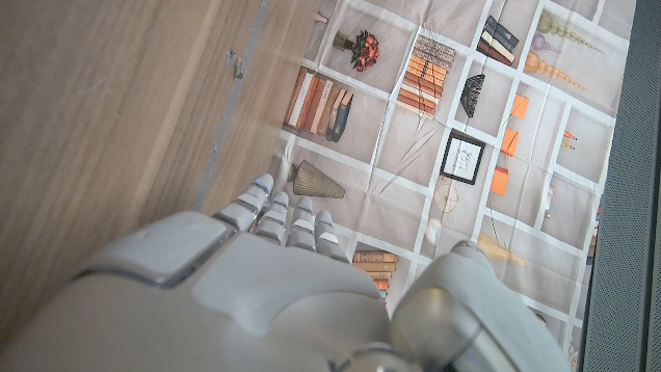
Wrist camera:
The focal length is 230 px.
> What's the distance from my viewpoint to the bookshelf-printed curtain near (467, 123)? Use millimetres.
~581 millimetres
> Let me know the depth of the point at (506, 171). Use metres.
~0.580 metres
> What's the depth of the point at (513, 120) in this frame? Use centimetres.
~59.3 centimetres
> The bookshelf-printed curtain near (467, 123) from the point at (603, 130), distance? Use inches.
~15.4 inches
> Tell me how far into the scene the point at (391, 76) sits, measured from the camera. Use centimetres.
~57.2 centimetres
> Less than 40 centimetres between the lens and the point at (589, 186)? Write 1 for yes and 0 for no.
0
